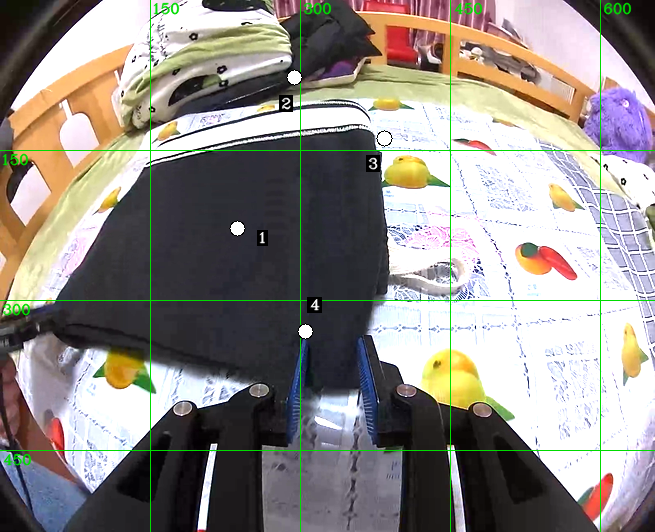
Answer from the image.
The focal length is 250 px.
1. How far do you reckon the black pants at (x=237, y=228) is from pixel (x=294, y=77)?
Around 53.9 centimetres, point to point.
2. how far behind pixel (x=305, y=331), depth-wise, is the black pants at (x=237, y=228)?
Roughly 3.3 centimetres.
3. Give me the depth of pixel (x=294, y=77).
I'd say 46.0 centimetres.
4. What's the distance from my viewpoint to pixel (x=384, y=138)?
Somewhere near 31.0 centimetres.
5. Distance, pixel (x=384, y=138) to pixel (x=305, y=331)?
It's about 30.0 centimetres.
